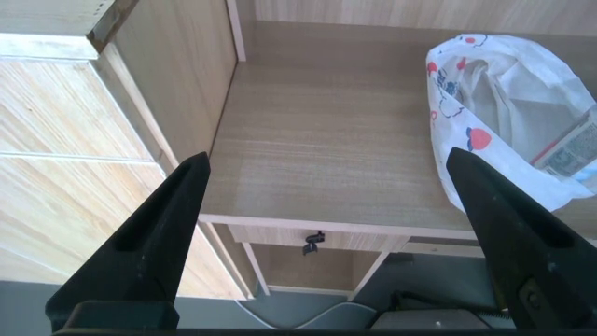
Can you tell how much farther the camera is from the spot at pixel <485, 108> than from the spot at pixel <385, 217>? Around 0.112 meters, I think.
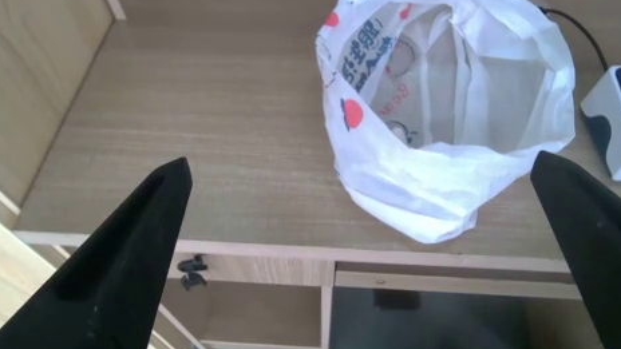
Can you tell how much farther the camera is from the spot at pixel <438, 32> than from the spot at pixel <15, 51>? Around 0.140 meters, I think.
